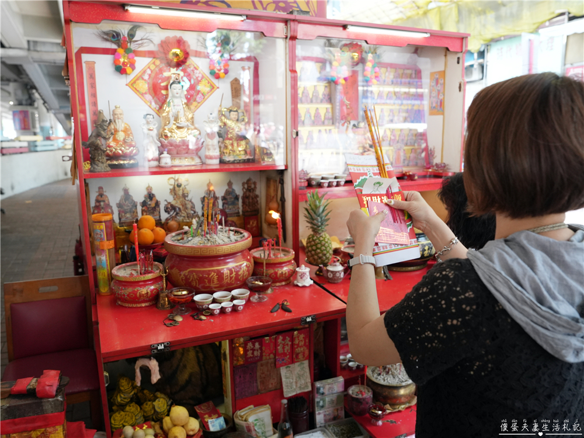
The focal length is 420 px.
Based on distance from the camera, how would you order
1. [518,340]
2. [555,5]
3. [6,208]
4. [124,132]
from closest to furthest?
[518,340]
[124,132]
[555,5]
[6,208]

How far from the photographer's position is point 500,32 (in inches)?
146

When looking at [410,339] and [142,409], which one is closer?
[410,339]

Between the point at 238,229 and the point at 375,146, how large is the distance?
122cm

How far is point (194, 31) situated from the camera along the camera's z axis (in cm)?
223

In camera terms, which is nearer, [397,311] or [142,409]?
[397,311]

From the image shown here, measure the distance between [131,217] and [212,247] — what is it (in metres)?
0.82

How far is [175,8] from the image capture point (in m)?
2.12

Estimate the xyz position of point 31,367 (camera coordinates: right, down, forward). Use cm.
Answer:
(-138, 78, 225)

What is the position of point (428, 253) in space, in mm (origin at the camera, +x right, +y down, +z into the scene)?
(913, 233, 2840)

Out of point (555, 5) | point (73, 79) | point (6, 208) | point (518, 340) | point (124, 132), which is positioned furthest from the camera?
point (6, 208)

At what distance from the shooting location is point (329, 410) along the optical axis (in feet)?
7.73

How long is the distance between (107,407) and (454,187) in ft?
6.07

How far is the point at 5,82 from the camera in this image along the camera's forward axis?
13.5 metres

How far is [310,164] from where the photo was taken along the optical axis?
10.3 feet

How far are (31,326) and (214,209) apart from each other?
4.12 ft

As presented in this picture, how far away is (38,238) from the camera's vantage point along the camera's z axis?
7570 millimetres

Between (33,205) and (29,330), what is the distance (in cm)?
989

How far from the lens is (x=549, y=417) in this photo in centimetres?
83

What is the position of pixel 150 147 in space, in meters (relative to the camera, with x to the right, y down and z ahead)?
(-0.85, -0.43, 2.55)

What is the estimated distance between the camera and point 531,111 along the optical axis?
31.5 inches

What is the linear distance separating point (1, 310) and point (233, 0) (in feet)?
13.2
